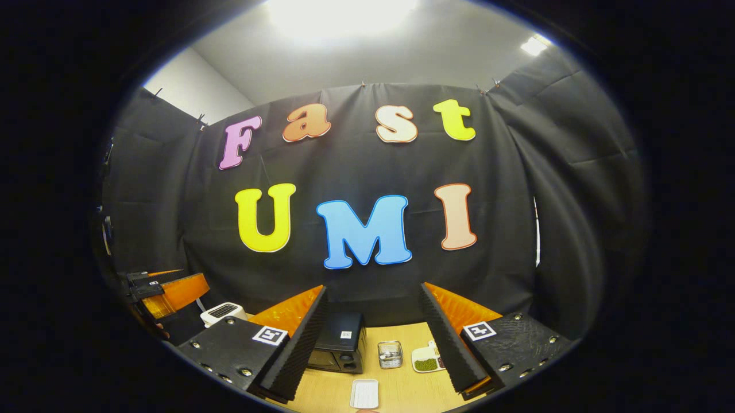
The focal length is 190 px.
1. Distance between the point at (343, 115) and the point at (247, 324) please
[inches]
around 35.0 in
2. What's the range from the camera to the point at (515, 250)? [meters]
around 0.572 m
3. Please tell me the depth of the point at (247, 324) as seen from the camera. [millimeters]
around 62 mm
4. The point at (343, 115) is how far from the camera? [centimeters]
around 74.0 cm
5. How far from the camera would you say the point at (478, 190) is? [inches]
around 25.9 in
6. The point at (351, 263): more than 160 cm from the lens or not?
no
